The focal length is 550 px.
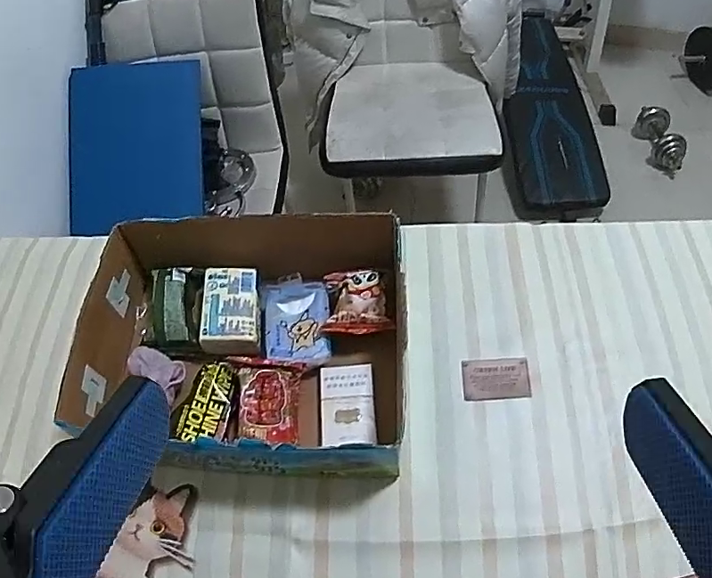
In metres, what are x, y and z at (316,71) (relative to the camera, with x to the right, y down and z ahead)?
(-0.111, -0.574, 1.373)

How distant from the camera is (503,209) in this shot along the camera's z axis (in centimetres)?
159.5

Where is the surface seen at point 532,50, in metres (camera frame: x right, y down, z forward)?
(0.620, -0.837, 1.730)

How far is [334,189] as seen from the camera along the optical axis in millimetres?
1649

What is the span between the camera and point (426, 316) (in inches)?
24.38

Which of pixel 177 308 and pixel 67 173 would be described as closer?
pixel 177 308

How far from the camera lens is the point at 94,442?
0.090 m

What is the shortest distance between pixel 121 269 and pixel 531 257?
1.620 feet

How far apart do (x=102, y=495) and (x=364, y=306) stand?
18.92 inches

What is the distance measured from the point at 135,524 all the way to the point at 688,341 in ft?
2.114

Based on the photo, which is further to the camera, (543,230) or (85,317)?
(543,230)

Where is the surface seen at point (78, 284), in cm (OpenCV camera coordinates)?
(-37.9, 0.3, 68.0)

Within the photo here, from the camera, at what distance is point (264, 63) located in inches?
42.11

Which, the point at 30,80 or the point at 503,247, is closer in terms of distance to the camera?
the point at 503,247

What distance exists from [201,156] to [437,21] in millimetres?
707

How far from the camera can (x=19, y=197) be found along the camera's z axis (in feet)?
2.798

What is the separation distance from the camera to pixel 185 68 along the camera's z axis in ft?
3.324

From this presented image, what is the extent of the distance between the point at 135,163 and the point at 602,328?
90.0cm

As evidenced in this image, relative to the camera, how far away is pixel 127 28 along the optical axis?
101.1 centimetres

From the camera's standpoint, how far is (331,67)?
1.354m

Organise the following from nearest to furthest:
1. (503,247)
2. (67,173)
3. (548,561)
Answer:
(548,561)
(503,247)
(67,173)

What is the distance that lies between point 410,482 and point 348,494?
0.061m

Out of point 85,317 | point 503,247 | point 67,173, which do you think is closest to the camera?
point 85,317
